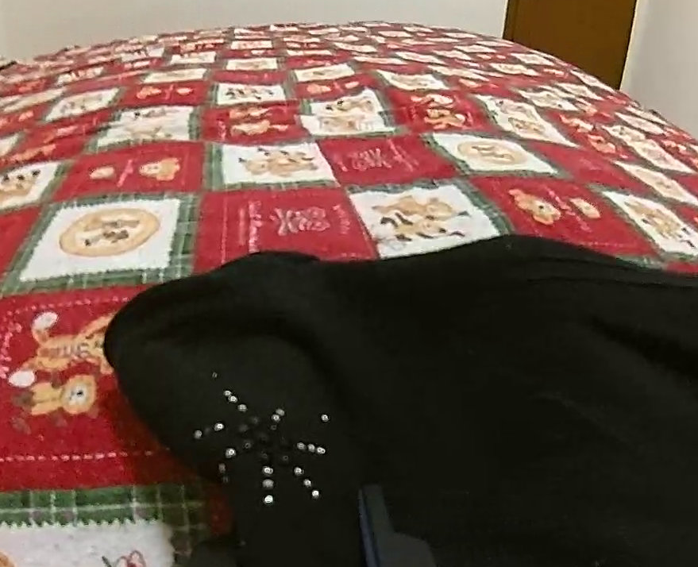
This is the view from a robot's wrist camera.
The actual distance between pixel column 492, row 153 and pixel column 606, row 199 is close to 10 cm.
Comparing how far pixel column 587, row 458 and pixel column 367, row 302 are from the camera, the farther is pixel column 367, row 302.
Measured point to point, pixel column 32, row 104 and pixel column 587, row 458 are 68 cm apart.
Looking through the camera, pixel column 32, row 104 is about 51 cm away.
The picture puts pixel column 492, row 153 at a depth of 37 cm.
Weighing pixel column 606, row 199 against pixel column 602, row 174 for camera distance, the nearer is pixel column 606, row 199.
Pixel column 109, row 448 has a depth from the camera of 13 cm.
